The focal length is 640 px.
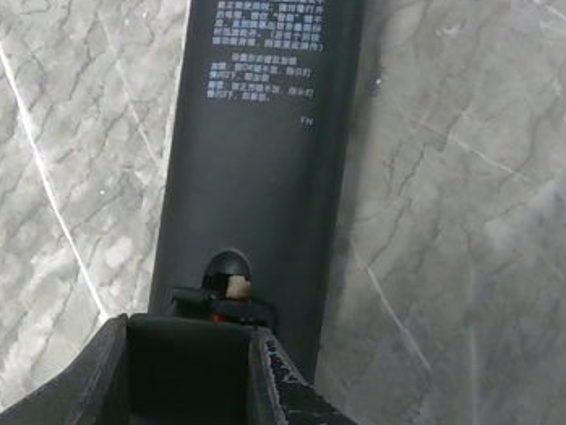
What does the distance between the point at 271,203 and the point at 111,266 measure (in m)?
0.056

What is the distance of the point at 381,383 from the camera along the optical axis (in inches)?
6.72

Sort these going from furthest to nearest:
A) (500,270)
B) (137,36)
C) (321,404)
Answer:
1. (137,36)
2. (500,270)
3. (321,404)

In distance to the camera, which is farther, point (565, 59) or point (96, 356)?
point (565, 59)

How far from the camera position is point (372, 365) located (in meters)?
0.172

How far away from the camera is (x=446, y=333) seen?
0.171 m

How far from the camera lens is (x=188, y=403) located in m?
0.136

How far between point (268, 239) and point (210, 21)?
0.060 meters

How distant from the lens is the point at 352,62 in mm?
169

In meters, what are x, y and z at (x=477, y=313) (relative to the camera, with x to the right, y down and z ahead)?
(0.051, 0.027, 0.171)

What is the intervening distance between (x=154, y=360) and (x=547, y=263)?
10.5 cm

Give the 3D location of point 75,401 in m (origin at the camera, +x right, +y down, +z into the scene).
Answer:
(-0.031, 0.029, 0.092)

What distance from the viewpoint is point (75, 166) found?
19.2cm

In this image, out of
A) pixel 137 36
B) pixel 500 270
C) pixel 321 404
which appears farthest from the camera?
pixel 137 36

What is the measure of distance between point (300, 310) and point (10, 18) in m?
0.135

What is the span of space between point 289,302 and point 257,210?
25 mm

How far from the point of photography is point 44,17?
0.202 metres

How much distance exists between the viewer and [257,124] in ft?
0.543

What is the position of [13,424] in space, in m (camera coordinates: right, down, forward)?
(-0.037, 0.029, 0.082)

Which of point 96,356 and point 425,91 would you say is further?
point 425,91

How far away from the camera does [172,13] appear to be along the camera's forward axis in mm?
196

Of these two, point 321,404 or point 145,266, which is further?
point 145,266

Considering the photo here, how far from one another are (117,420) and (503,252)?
11.2 cm
